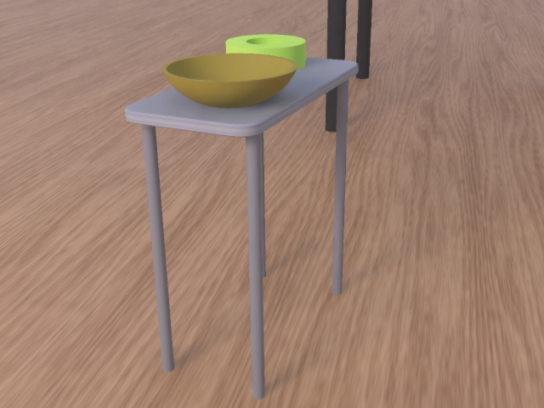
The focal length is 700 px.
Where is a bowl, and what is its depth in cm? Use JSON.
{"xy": [229, 71], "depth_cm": 49.6}
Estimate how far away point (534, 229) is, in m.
0.771
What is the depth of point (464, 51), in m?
1.711
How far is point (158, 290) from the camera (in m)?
0.514
